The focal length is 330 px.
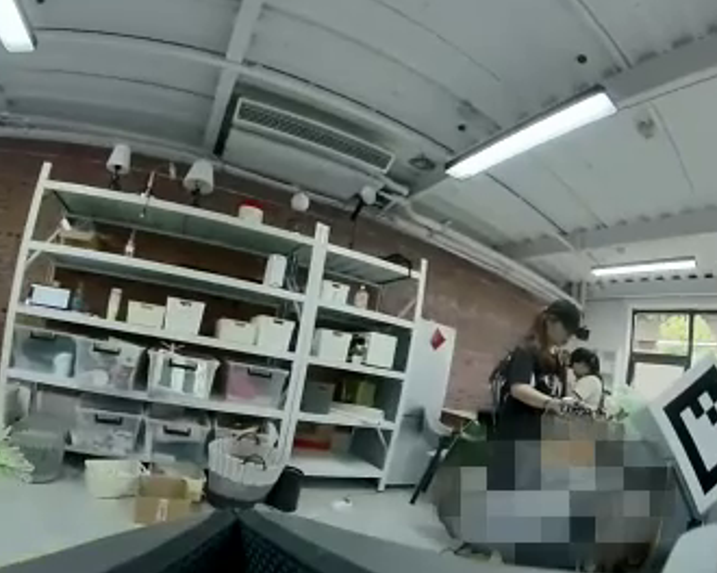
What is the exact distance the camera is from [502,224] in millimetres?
3870

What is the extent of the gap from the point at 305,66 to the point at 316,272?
1344 millimetres

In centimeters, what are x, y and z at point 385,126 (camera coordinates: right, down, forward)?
(21.9, -105.4, 225.1)

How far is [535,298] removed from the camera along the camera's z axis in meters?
4.915

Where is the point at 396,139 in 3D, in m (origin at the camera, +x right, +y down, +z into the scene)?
(0.337, -1.152, 2.704)

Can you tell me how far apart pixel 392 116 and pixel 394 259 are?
1.062 m

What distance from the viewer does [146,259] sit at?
7.022 feet

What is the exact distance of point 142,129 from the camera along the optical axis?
2417mm

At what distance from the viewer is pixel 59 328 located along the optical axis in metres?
1.641

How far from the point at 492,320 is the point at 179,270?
3.732 m

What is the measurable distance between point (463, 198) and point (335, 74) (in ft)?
6.063

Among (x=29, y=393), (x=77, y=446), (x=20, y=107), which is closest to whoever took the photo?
(x=77, y=446)

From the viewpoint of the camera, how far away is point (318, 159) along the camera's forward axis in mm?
2536

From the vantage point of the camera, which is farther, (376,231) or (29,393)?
(376,231)

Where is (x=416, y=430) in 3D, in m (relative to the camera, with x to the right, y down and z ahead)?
(0.534, 1.174, 2.690)

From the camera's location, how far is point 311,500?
1.938 m

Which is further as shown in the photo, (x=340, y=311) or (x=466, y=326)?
(x=466, y=326)

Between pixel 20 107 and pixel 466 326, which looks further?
pixel 466 326

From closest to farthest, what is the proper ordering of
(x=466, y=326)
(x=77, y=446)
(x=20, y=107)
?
(x=77, y=446) → (x=20, y=107) → (x=466, y=326)

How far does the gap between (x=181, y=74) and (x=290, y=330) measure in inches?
76.79

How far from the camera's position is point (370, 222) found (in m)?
3.397

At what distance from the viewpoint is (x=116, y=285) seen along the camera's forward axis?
197.9cm

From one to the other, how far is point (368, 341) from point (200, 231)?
147.7cm
